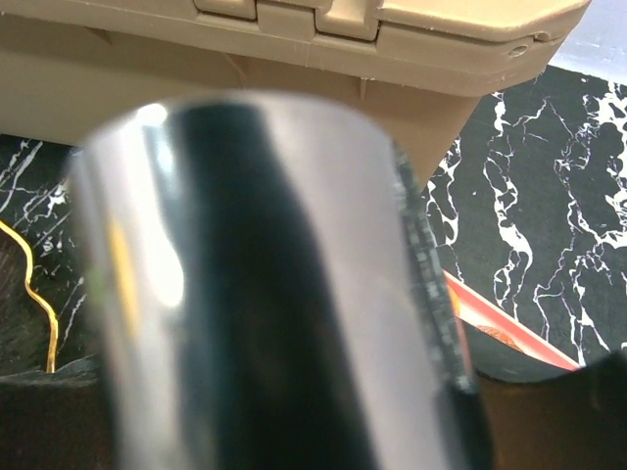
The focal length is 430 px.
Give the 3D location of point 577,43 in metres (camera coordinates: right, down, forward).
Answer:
(0.222, -0.161, 0.340)

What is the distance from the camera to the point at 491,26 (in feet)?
0.395

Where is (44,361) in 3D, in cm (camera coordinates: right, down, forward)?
(-15.4, 7.3, 25.2)

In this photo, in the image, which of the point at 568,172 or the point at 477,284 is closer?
the point at 477,284

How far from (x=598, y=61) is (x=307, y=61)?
325 millimetres

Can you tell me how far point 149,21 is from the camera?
0.149 meters

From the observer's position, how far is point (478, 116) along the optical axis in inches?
13.11

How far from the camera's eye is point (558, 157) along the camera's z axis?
1.046 ft

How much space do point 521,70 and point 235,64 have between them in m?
0.114

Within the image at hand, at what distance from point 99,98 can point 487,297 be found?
0.263 metres

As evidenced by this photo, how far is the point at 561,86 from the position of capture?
0.345 meters

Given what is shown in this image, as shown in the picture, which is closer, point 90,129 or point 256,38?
point 256,38

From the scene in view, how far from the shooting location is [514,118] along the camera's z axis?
332mm

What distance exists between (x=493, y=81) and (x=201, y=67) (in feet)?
0.410

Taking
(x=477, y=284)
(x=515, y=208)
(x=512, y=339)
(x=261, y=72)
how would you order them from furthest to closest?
1. (x=515, y=208)
2. (x=477, y=284)
3. (x=512, y=339)
4. (x=261, y=72)

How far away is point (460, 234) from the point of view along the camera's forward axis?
0.965 ft

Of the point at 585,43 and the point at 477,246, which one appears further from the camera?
the point at 585,43

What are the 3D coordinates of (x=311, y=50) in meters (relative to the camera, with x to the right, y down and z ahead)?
(-0.001, -0.062, 0.144)

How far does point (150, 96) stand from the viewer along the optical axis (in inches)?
8.92

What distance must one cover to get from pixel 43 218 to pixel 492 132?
13.07 inches

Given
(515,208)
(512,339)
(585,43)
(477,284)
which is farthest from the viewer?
(585,43)

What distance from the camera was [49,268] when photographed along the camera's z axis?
0.285 meters

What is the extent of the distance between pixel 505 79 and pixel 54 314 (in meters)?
0.270
